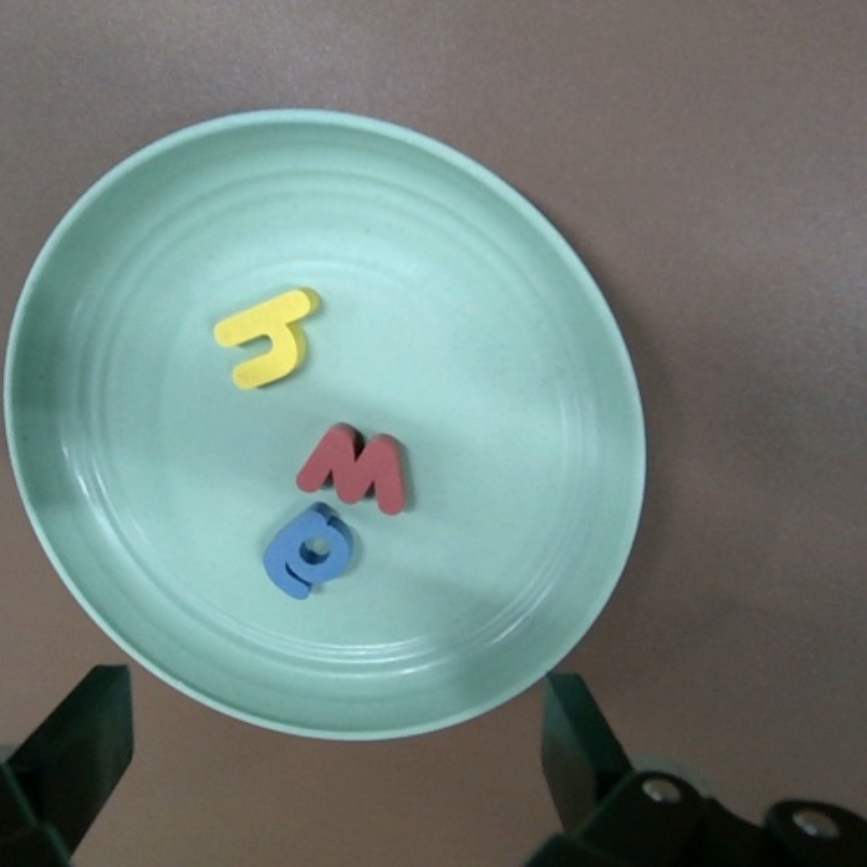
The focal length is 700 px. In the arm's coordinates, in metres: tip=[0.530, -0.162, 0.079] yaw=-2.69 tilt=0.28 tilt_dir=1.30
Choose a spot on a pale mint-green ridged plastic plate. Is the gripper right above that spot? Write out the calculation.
Pale mint-green ridged plastic plate: pixel (463, 335)
Going straight down, the gripper lands at: (397, 554)
Offset right in the picture ≈ 0.021 m
Offset up in the picture ≈ 0.075 m
Picture right, in the arm's axes = (cos(yaw), sin(yaw)) = (cos(-2.69), sin(-2.69)) = (-0.900, -0.436)
Picture up, in the arm's axes = (-sin(yaw), cos(yaw)) = (0.436, -0.900)
Move = offset right * picture right + offset up * picture up = 0.021 * (-0.900, -0.436) + 0.075 * (0.436, -0.900) = (0.014, -0.077) m
Goal = tip + move = (0.530, -0.162) + (0.014, -0.077) = (0.544, -0.239) m
Distance to move = sqrt(0.014^2 + (-0.077)^2) = 0.078 m
Lined up (within 0.02 m)? 0.078 >= 0.02, so no
